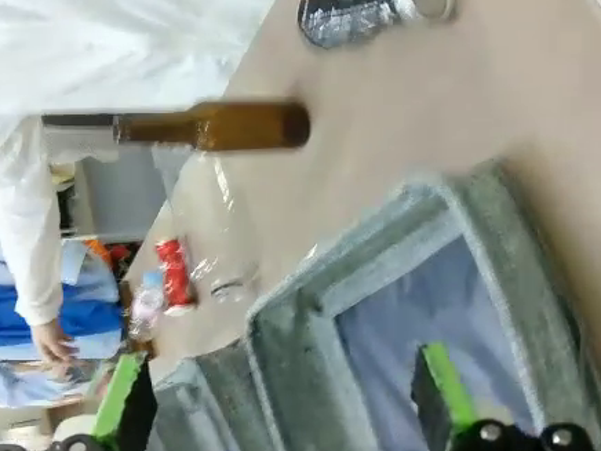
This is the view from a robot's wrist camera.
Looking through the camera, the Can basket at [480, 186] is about 0.277 m away.
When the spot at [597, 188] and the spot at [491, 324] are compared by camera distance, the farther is the spot at [491, 324].
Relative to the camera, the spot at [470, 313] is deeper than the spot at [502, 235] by 0.091 m.
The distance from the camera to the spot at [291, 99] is 0.518 m.
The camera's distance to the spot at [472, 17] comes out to 0.322 m.
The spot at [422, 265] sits 0.381 m from the camera.
